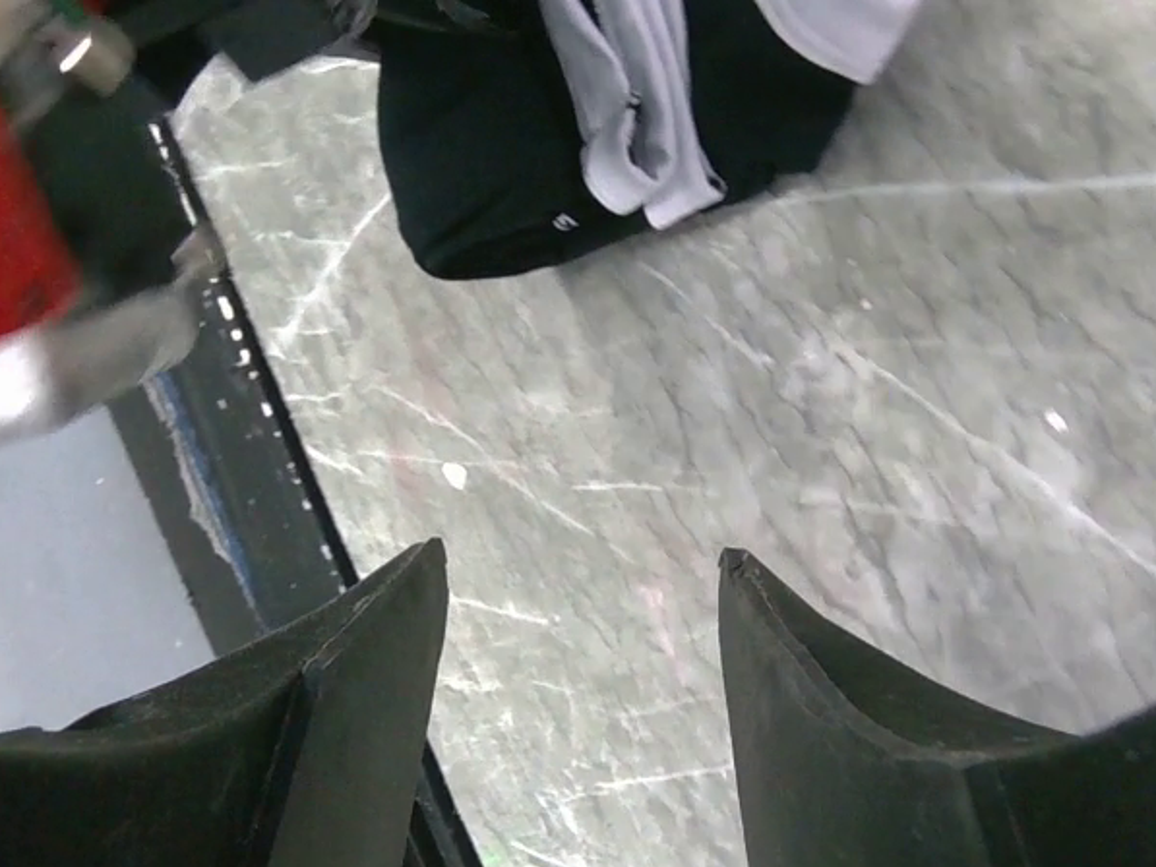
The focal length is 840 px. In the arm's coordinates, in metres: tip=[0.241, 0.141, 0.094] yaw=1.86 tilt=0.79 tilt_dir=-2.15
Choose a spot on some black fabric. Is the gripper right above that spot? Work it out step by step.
Black fabric: at (500, 213)
Spot straight below the gripper: (771, 450)
Offset right in the picture ≈ -0.055 m
Offset up in the picture ≈ 0.059 m
Picture right, in the arm's axes = (cos(yaw), sin(yaw)) = (cos(1.86), sin(1.86)) = (-0.285, 0.958)
Picture up, in the arm's axes = (-sin(yaw), cos(yaw)) = (-0.958, -0.285)
Move = offset right × picture right + offset up × picture up = -0.055 × (-0.285, 0.958) + 0.059 × (-0.958, -0.285) = (-0.041, -0.070) m
Goal = tip + move = (0.241, 0.141) + (-0.041, -0.070) = (0.200, 0.071) m
Length of the move = √((-0.041)² + (-0.070)²) = 0.081 m
Lined up (within 0.02 m)? 0.081 ≥ 0.02, so no
